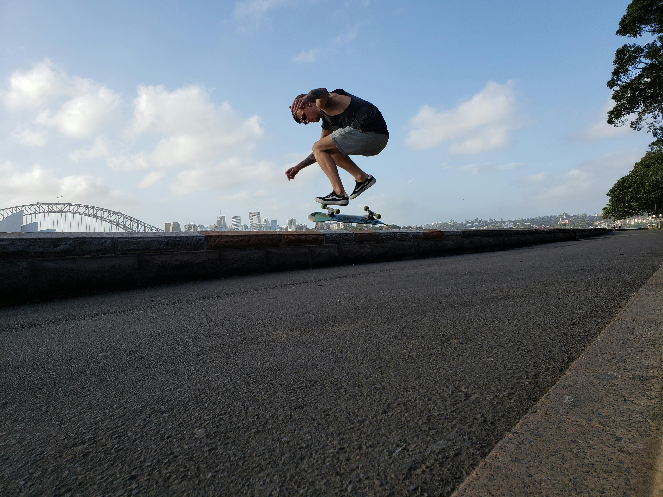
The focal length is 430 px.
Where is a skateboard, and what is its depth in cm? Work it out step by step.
Position in the image: (345, 217)
Opposite edges: (308, 215), (386, 224)
Apparent span = sqrt((386 - 308)^2 + (224 - 215)^2) = 79 px
Physical span ≈ 81.6 cm
Distance from the camera = focal length * physical span / apparent span = 430 * 81.6 / 79 = 444.2 cm
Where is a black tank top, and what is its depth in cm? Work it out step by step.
Position in the image: (356, 116)
Opposite edges: (320, 111), (386, 122)
Apparent span = sqrt((386 - 320)^2 + (122 - 111)^2) = 67 px
Physical span ≈ 60.7 cm
Distance from the camera = focal length * physical span / apparent span = 430 * 60.7 / 67 = 389.6 cm
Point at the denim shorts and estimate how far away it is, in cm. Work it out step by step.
Position in the image: (359, 142)
Opposite edges: (329, 136), (386, 144)
Apparent span = sqrt((386 - 329)^2 + (144 - 136)^2) = 58 px
Physical span ≈ 53.1 cm
Distance from the camera = focal length * physical span / apparent span = 430 * 53.1 / 58 = 393.7 cm
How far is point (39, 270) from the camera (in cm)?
244.4
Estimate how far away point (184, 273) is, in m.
2.93
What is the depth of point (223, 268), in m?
3.12
